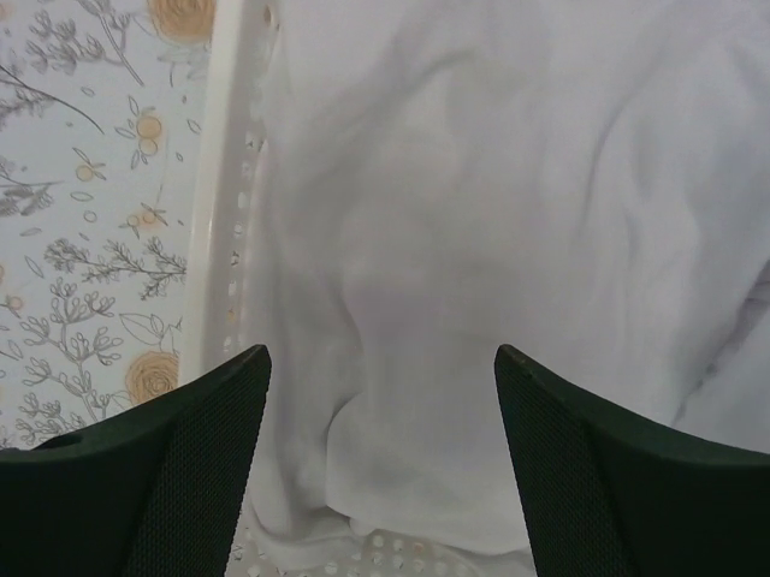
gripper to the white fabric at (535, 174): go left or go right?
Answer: Right
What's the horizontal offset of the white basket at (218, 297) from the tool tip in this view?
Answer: Left: 2.4 in
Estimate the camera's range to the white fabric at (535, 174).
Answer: 8.1 in
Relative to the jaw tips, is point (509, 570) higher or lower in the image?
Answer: Lower
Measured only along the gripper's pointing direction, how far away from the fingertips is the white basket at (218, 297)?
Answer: 1.2 in
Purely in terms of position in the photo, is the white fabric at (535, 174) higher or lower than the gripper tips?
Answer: Higher
